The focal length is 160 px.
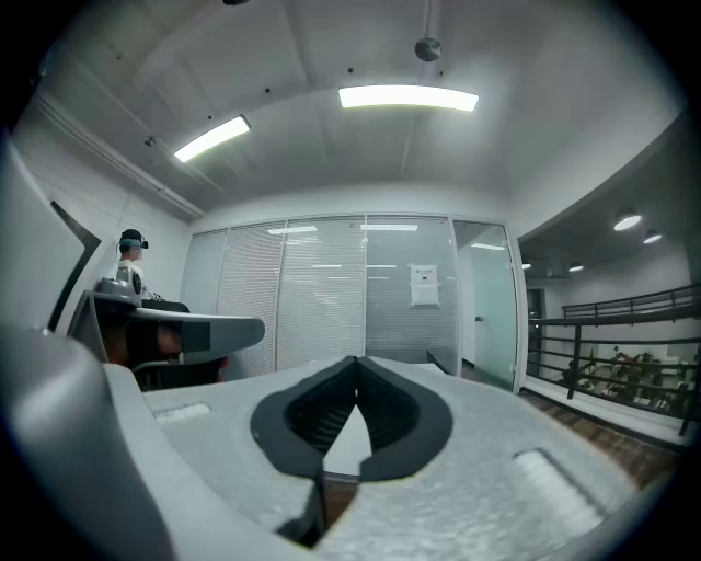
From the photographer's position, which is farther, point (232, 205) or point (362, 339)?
point (232, 205)

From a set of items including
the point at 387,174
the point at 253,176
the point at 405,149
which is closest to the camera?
the point at 405,149

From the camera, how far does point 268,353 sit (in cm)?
192.8

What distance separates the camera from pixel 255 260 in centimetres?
220.3

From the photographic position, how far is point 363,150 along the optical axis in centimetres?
233.5

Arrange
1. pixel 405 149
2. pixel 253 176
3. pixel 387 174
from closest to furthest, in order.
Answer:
pixel 405 149 < pixel 387 174 < pixel 253 176

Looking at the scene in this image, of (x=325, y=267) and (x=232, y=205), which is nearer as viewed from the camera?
(x=325, y=267)

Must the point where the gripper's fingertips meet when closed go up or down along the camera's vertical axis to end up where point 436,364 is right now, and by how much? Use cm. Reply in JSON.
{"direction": "down", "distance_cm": 68.9}

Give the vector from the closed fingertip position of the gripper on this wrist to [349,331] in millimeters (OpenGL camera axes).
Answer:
(-23, -594, -1783)

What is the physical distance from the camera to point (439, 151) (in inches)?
85.18

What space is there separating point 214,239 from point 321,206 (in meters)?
2.030

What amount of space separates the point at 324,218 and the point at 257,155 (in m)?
1.884

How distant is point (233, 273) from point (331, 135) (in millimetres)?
2602

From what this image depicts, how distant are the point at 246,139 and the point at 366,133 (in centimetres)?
198.3

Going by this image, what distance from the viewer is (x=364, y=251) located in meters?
2.060

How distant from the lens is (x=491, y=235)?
6.666 ft

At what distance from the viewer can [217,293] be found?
218.5 centimetres

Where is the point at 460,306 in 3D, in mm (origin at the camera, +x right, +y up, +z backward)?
(1326, -368, -1814)

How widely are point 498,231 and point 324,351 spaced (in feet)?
9.956

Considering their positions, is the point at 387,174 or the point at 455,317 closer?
the point at 455,317

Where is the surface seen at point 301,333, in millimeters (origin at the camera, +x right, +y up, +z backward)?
(-626, -708, -1940)

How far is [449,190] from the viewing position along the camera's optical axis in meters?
2.117

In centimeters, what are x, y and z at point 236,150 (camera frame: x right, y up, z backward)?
(-207.0, 223.6, -216.8)

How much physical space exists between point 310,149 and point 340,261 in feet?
6.617

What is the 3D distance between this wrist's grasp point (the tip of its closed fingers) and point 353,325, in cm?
186.8

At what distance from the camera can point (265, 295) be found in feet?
6.837

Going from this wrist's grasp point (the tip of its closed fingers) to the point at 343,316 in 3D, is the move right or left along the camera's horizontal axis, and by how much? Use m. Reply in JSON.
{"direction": "left", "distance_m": 0.101}
